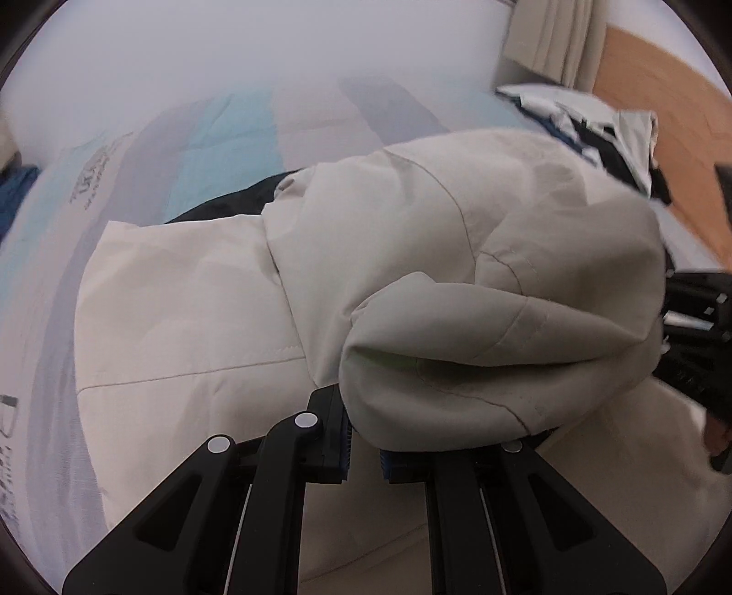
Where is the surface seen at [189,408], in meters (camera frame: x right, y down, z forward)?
(-0.075, 0.046, 0.096)

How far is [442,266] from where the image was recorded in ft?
0.384

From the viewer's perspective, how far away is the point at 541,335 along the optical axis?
6.4 centimetres

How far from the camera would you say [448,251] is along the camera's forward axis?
4.77 inches

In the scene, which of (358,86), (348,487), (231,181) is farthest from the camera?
(358,86)

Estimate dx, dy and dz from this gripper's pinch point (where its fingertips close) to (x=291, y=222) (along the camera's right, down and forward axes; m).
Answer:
(-0.041, -0.079, 0.021)

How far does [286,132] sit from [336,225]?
1.064ft

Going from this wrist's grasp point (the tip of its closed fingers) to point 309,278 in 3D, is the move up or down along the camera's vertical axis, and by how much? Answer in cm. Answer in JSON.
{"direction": "up", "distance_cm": 4.5}

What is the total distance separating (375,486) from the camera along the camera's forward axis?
101 millimetres

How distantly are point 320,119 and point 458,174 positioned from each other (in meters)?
0.356

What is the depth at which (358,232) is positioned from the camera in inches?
5.36

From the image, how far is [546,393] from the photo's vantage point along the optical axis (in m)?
0.064

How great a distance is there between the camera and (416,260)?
0.118 m

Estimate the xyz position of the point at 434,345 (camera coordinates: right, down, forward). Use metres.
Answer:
(0.017, 0.011, 0.068)

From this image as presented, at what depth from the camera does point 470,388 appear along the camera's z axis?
0.070 meters

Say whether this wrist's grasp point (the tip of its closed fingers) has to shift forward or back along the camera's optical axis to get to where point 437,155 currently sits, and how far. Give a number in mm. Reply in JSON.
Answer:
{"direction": "forward", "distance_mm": 28}

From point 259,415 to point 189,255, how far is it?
0.090 metres

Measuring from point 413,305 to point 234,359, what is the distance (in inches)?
3.34

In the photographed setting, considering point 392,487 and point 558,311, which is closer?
point 558,311

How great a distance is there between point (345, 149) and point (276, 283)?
0.281m

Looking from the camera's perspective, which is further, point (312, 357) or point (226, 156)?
point (226, 156)

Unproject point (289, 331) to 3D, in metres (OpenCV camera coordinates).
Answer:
(-0.035, 0.014, 0.128)

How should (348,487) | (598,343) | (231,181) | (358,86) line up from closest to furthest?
(598,343) < (348,487) < (231,181) < (358,86)

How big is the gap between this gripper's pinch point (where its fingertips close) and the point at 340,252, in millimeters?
59

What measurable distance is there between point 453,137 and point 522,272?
0.516 feet

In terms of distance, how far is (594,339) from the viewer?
6.3 cm

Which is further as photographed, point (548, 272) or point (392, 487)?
point (392, 487)
